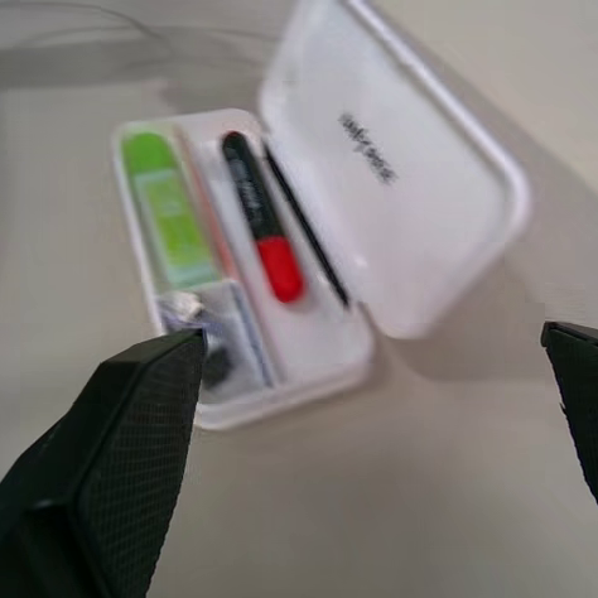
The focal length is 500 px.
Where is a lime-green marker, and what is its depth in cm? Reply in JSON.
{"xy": [150, 163], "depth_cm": 27.2}
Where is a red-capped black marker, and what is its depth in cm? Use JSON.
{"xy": [274, 249], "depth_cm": 24.8}
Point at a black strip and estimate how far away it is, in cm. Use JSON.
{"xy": [271, 160], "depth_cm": 29.8}
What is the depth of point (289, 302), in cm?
24.8
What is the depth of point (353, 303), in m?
0.255
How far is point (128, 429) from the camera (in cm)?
6.7
